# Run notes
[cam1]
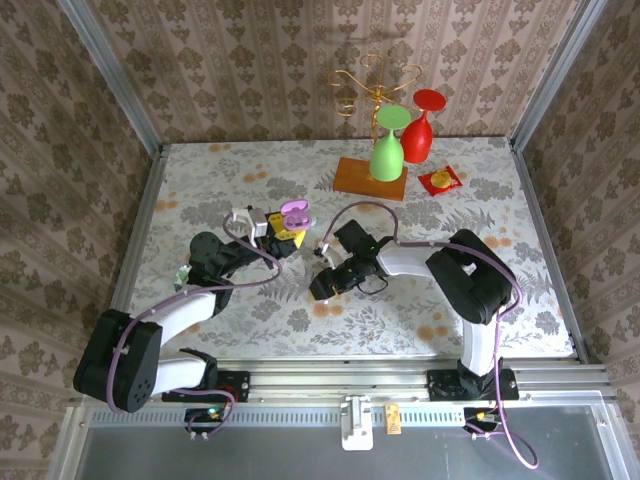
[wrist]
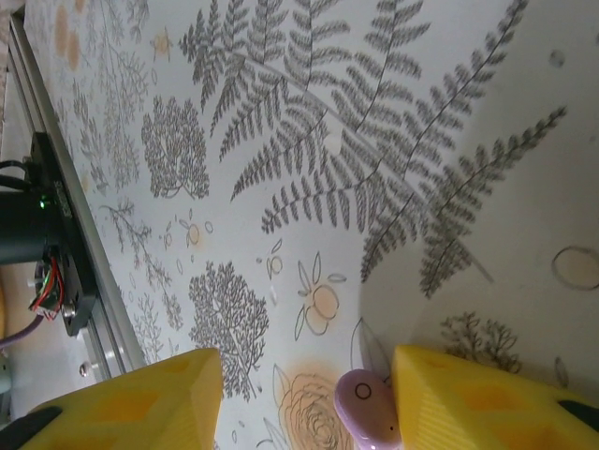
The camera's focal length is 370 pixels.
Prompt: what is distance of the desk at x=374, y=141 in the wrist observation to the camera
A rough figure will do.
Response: 100 mm from the camera.

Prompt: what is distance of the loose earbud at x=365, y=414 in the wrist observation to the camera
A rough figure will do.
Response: 94 mm from the camera.

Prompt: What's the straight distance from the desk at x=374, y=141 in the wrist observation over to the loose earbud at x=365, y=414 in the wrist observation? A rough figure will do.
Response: Looks like 72 mm.

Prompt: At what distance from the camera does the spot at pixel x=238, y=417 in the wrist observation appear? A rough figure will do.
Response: The depth is 154 mm.

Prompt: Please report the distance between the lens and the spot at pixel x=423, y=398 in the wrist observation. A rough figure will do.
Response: That's 72 mm.

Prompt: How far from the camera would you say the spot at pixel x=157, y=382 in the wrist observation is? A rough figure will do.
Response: 72 mm or so.

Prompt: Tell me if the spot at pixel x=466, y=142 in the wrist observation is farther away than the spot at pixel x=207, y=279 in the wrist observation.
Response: No.

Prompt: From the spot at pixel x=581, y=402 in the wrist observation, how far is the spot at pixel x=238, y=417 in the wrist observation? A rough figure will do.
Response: It's about 129 mm.

